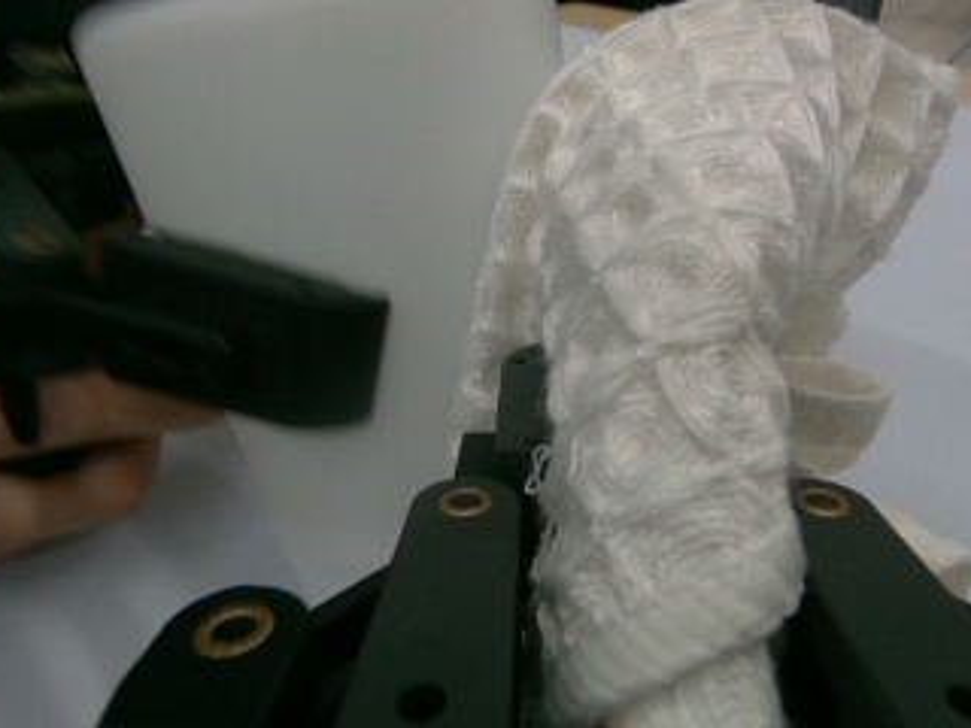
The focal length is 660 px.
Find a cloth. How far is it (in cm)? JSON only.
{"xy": [684, 395], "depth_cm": 6.4}
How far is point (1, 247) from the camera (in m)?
0.10
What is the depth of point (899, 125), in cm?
8.9
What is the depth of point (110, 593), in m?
0.20
